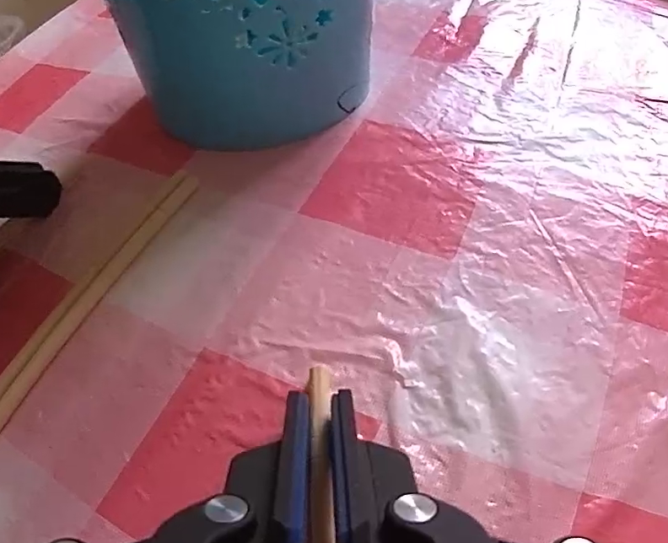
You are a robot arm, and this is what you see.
Distance of the surface at column 556, row 362 relative to the surface at column 377, row 30 (millimetres)? No need to be exact. Reply in plain English. -> I'd say 196 mm.
how much further back is the surface at column 511, row 110 compared to the surface at column 65, row 245
Report lengths in millimetres. No need to be exact. Reply in plain English. -> Approximately 29 mm.
Compute the depth of the surface at column 377, row 30 in camera coordinates. Report lengths in millimetres. No need to be exact. Reply in plain English. -> The surface at column 377, row 30 sits about 252 mm away.
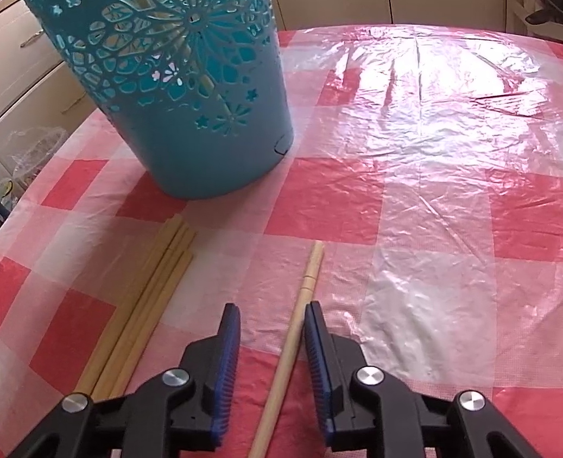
Distance of the surface at column 348, row 130 relative to the surface at column 144, row 369 (millimetres)? No need to be exact. Reply in plain English. -> I'd say 177 mm.
how much further back is the surface at column 443, row 99 compared to the surface at column 522, row 264
Report lengths in millimetres. No need to be exact. Reply in plain English. -> Approximately 82 mm.
Compute the depth of the surface at column 348, row 130 in camera coordinates. Report lengths in millimetres. No need to be exact. Reply in plain English. -> The surface at column 348, row 130 sits about 202 mm away.
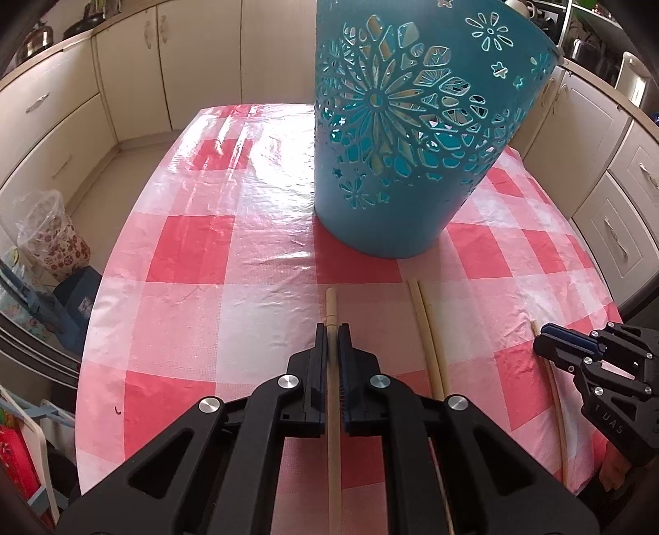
Distance of the surface at column 306, row 459 relative to the surface at column 520, row 269 (millimetres)? No need to be exact. Reply in plain English. -> I'd say 219 mm.
how much further back is the surface at column 513, row 190 compared to the surface at column 520, row 269
Report lengths in millimetres. No need to be exact. Reply in plain English. -> Approximately 76 mm.
Compute the depth of the surface at column 337, row 287 in camera coordinates. Report lengths in millimetres. No need to be exact. Reply in plain English. -> The surface at column 337, row 287 sits about 148 mm away.
